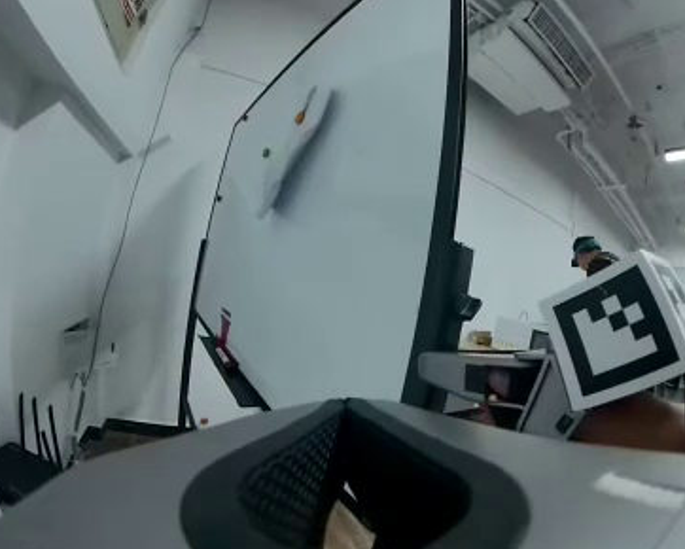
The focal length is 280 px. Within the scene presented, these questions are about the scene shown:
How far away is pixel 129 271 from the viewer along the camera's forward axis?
1307mm

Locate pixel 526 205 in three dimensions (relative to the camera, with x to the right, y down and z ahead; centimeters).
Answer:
(194.1, -71.7, 263.9)

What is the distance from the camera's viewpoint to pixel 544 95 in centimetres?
190.5

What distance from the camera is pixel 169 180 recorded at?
1.35 metres

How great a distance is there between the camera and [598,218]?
3.50 meters

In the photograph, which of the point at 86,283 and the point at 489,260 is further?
the point at 489,260

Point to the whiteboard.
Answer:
(333,201)

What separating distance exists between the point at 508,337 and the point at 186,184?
90.41 inches

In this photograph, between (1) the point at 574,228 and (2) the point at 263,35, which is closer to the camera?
(2) the point at 263,35

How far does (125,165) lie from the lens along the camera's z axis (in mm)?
1180

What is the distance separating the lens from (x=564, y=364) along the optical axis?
13.5 centimetres

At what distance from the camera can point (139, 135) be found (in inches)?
44.48

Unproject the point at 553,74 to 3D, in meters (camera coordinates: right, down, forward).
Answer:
(1.742, -1.639, 1.719)

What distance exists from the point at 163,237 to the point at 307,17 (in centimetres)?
171.1

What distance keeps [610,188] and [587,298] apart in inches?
180.28

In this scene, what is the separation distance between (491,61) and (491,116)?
64.2 cm

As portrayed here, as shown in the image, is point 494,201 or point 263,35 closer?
point 263,35

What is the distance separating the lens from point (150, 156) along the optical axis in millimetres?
1287
